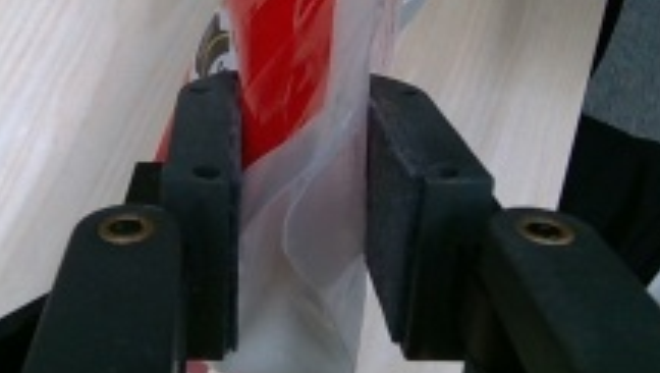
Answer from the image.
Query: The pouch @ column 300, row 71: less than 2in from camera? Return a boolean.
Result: false
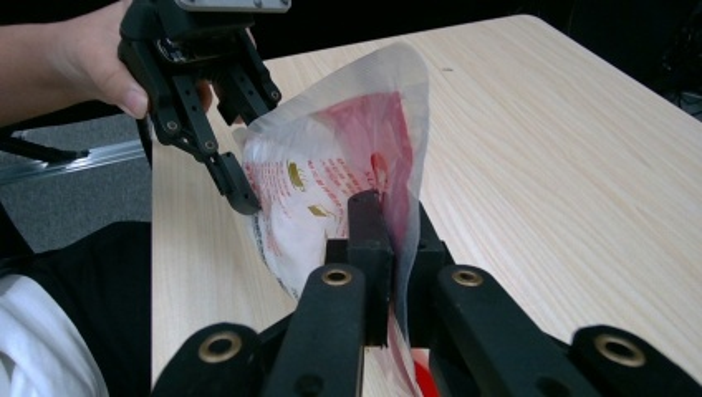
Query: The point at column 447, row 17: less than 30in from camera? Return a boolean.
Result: false
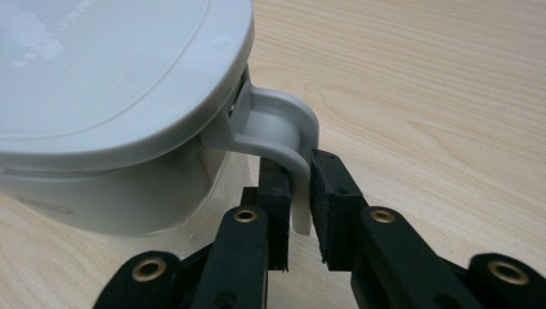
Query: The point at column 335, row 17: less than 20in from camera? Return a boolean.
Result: true
